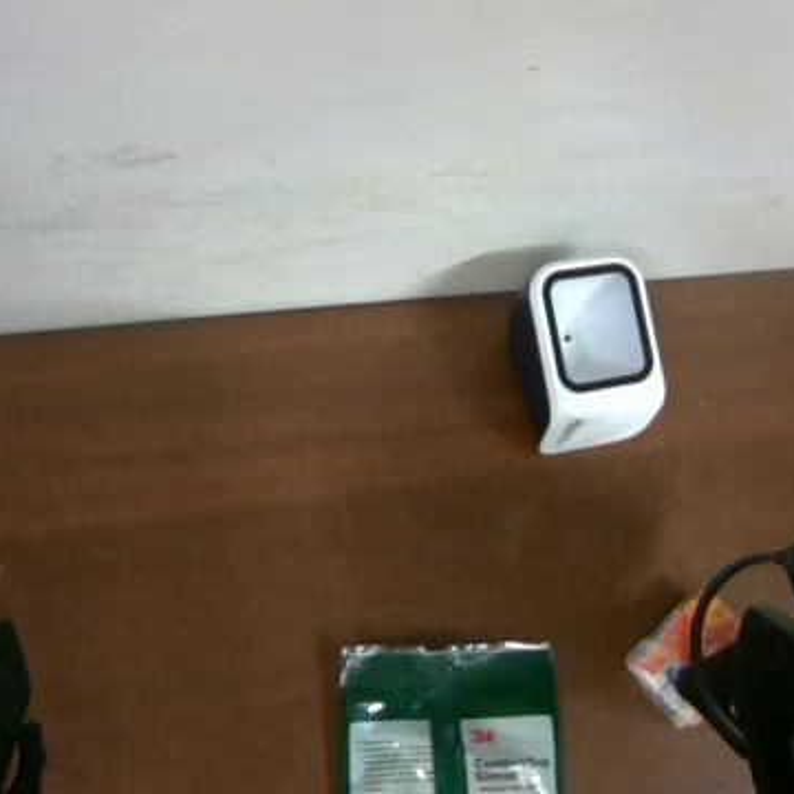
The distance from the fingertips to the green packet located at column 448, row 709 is 396 mm.
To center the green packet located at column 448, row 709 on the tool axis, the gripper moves 40 mm right and 304 mm down.
